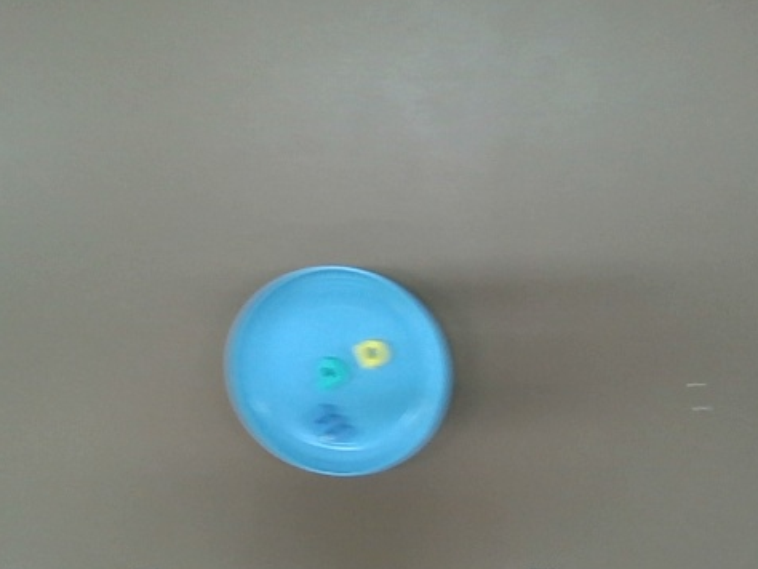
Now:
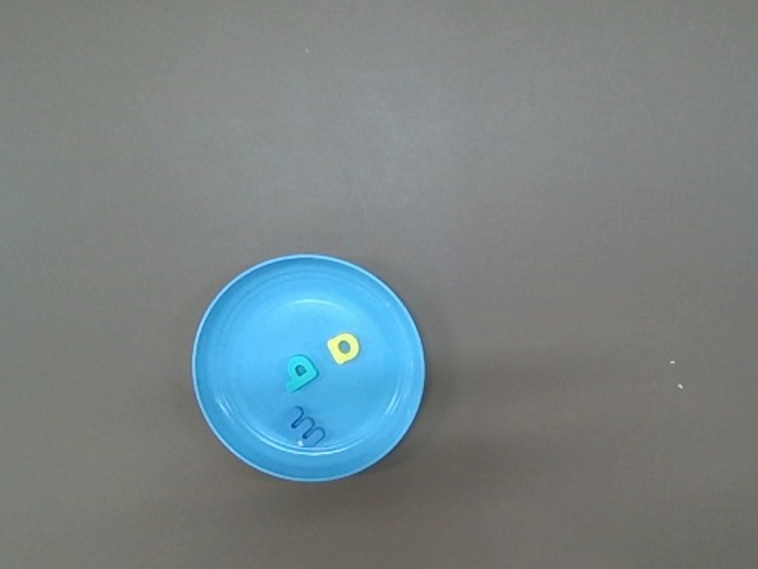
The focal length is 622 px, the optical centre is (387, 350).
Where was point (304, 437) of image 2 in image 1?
[330, 432]
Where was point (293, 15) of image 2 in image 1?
[334, 21]
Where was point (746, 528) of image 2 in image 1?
[754, 546]
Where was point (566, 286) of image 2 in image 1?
[595, 306]
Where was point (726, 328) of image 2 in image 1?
[755, 355]
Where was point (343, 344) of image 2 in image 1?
[370, 349]
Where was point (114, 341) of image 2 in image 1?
[155, 333]
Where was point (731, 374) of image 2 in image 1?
[755, 401]
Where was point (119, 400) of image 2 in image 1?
[159, 388]
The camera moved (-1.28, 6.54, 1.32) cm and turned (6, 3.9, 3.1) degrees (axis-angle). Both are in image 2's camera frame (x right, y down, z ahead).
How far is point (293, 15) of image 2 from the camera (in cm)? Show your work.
Match in image 1: (334, 21)
Lens distortion: small
Corrected for the turn = (334, 21) rotated by (-6, -3.9, -3.1) degrees = (279, 102)
Parallax in y = 102 - 15 = 87 px
Pixels from centre = 102 - 350 = -248 px
Depth = (focal length · move down - pixels from centre · move ahead) / parallax = (622 · 6.54 - (-248) · 1.32) / 87 = (4067.88 - (-327.36)) / 87 = 4395.24 / 87 = 50.5 cm
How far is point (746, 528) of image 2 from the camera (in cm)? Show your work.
Match in image 1: (754, 546)
Lens distortion: small
Corrected for the turn = (754, 546) rotated by (-6, -3.9, -3.1) degrees = (723, 592)
Parallax in y = 592 - 528 = 64 px
Pixels from centre = 592 - 350 = 242 px
Depth = (focal length · move down - pixels from centre · move ahead) / parallax = (622 · 6.54 - 242 · 1.32) / 64 = (4067.88 - 319.44) / 64 = 3748.44 / 64 = 58.6 cm
